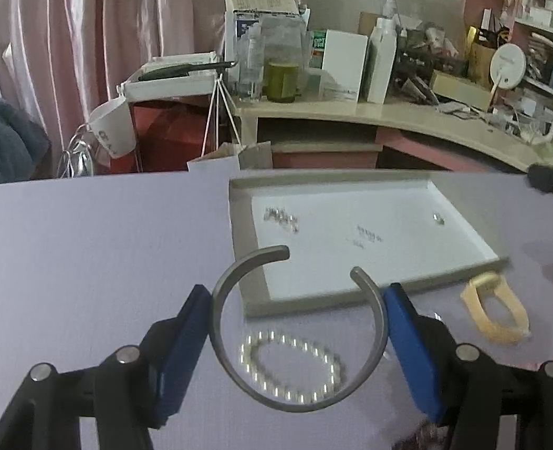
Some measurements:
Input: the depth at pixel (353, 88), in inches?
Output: Estimated at 31.1 inches.
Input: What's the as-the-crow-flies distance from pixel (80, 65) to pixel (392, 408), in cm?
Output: They're about 111.7 centimetres apart.
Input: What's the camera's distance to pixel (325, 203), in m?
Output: It's 0.408 metres away.
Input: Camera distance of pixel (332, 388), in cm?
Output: 21.6 centimetres or so.
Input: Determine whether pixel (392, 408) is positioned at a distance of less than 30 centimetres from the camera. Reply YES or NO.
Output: YES.
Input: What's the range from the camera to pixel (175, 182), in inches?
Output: Estimated at 17.1 inches.
